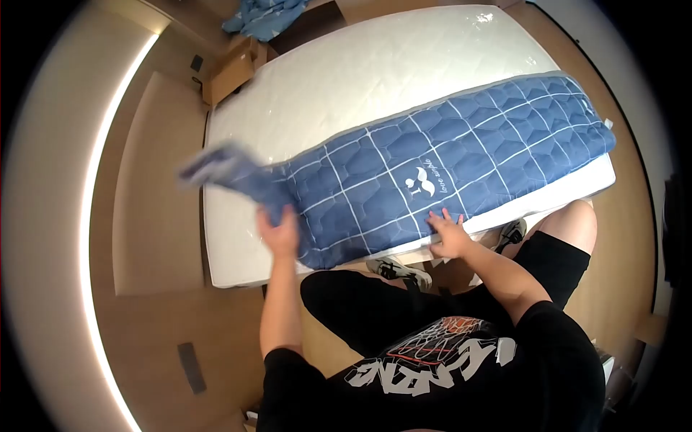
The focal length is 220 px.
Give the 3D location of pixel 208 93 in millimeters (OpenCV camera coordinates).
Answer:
(-754, -785, 931)

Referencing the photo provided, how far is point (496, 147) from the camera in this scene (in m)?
0.514

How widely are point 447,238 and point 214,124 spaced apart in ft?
4.121

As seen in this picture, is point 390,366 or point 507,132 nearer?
point 390,366

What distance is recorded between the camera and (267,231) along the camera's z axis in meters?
0.420

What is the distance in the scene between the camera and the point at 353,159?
67.1 cm

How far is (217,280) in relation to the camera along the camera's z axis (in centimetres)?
89.5

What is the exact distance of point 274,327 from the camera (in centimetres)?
38.9

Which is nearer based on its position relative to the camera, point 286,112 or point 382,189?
point 382,189

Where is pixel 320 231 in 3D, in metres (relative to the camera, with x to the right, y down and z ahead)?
(-0.059, 0.003, 0.701)

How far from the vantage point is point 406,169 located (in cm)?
61.7

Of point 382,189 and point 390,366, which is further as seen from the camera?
point 382,189

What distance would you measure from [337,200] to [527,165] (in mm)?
629

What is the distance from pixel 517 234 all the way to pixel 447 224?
1.330 feet

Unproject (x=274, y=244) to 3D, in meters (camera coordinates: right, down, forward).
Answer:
(-0.128, 0.029, 0.421)

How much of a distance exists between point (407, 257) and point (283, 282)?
1.921ft

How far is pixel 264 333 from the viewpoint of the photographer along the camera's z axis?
386 mm

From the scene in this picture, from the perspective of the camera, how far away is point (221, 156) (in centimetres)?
33.6

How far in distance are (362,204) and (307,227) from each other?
19.5cm

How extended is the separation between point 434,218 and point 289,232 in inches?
14.57

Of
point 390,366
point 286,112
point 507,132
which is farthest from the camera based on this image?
point 286,112

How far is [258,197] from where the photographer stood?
1.252ft

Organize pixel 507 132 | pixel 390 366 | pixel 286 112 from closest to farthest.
pixel 390 366, pixel 507 132, pixel 286 112
